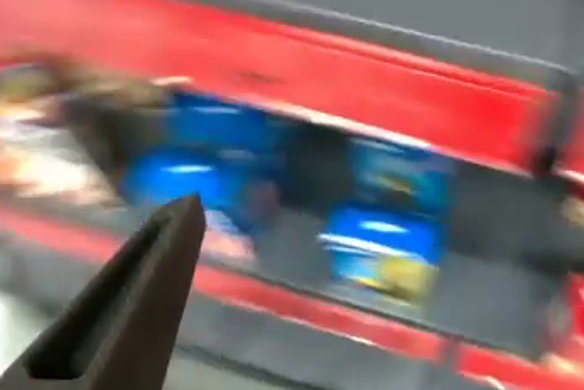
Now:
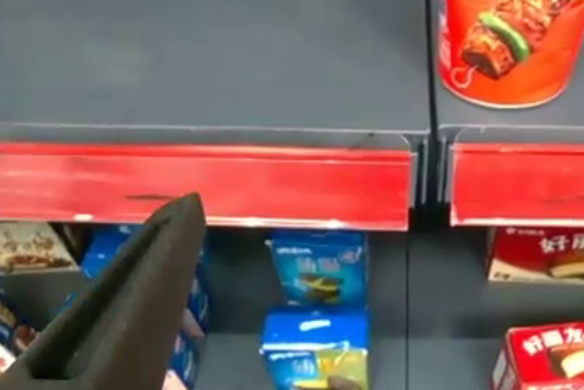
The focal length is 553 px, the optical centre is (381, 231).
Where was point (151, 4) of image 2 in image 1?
out of view
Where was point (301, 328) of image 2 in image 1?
[366, 226]
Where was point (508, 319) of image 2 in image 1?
[575, 261]
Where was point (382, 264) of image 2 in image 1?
[462, 177]
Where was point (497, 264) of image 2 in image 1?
[580, 204]
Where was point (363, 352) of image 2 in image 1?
[425, 265]
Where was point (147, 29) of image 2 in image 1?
out of view
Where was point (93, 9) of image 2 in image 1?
out of view
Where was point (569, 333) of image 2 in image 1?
out of view
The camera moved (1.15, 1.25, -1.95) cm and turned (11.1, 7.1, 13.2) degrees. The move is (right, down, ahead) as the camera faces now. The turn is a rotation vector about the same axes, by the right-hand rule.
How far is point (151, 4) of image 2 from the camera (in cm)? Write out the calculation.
Match in image 1: out of view, so can't triangulate
Depth ≈ 33.0 cm
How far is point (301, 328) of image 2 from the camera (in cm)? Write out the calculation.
Match in image 1: (366, 226)
Lens distortion: small
With the camera's turn undone = (366, 226) rotated by (-11.1, -7.1, -13.2) degrees = (308, 346)
Shift in y = 346 − 328 = 18 px
Pixels from centre = 346 − 231 = 115 px
Depth = (focal length × move down − pixels from centre × move ahead) / shift = (553 × 1.25 − 115 × (-1.95)) / 18 = (691.25 − (-224.25)) / 18 = 915.5 / 18 = 50.9 cm
